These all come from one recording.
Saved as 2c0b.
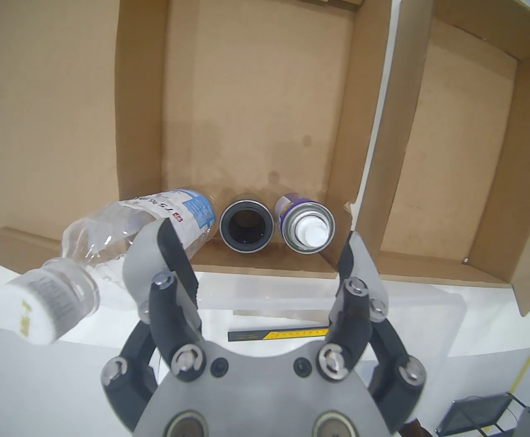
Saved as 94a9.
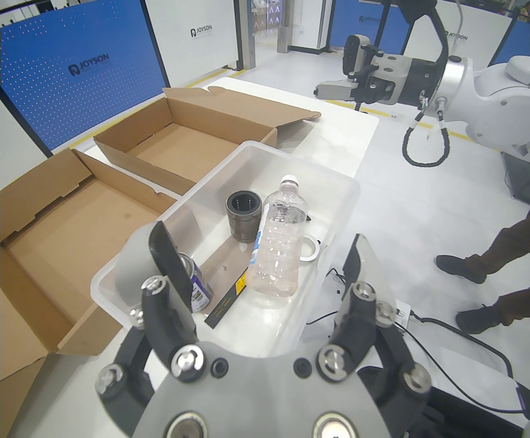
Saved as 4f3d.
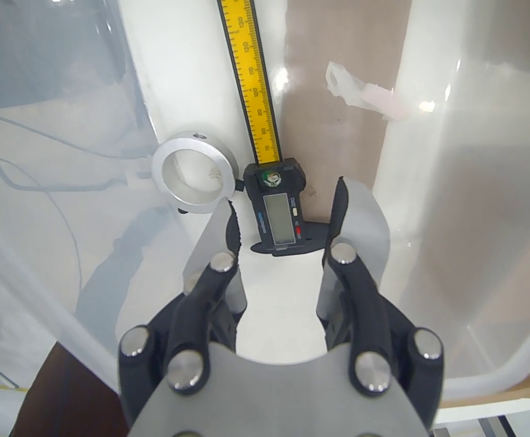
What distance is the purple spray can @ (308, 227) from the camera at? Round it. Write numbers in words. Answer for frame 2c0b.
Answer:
Fifteen centimetres.
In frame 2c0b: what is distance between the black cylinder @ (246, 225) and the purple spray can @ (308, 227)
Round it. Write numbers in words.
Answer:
Seven centimetres.
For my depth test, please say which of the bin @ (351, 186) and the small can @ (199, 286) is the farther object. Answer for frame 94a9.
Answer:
The bin.
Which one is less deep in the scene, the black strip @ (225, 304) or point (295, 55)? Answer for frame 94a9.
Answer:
The black strip @ (225, 304).
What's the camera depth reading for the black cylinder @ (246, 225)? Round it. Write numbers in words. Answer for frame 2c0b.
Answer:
Twenty centimetres.
